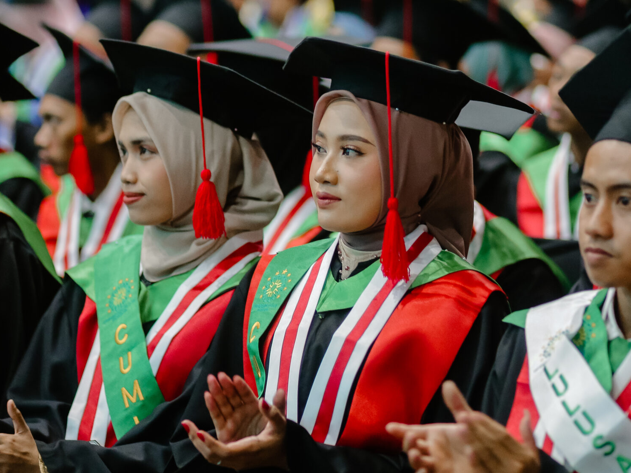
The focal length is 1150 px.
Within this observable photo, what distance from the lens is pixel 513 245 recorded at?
3574 mm

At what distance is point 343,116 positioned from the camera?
2729 millimetres

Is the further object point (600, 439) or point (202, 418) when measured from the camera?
point (202, 418)

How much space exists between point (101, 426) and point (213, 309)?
0.42 meters

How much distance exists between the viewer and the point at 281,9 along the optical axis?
8.64m

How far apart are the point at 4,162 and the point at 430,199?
276cm

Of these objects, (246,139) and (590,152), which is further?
(246,139)

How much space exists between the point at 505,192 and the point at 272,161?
47.3 inches

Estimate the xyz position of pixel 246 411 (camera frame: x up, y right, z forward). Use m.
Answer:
(-0.38, -0.15, 2.51)

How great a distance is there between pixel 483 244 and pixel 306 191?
3.04 feet

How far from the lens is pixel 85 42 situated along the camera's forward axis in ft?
19.5

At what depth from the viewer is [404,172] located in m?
2.70

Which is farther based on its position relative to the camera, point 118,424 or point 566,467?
point 118,424

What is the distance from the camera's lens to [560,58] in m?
4.64

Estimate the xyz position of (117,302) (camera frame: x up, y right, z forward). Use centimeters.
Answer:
(-18, -54, 312)

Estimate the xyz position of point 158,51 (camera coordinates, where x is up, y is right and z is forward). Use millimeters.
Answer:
(506, -431, 3130)

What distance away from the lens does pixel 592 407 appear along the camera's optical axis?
2.21 meters

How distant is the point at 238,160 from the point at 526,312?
1.09m

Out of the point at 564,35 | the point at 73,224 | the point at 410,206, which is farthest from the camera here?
the point at 564,35

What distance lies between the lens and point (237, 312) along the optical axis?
2893 mm

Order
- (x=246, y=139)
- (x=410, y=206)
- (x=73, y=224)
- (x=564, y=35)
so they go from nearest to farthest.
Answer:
1. (x=410, y=206)
2. (x=246, y=139)
3. (x=73, y=224)
4. (x=564, y=35)

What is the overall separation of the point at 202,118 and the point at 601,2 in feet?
8.66

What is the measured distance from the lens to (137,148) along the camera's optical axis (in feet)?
10.4
